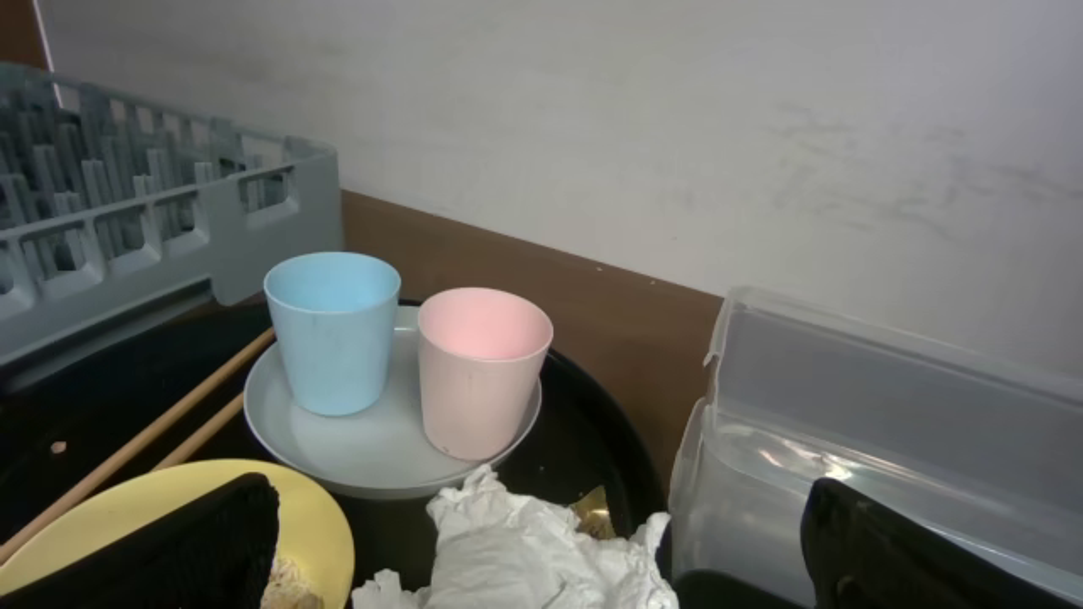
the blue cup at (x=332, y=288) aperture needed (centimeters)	6.5
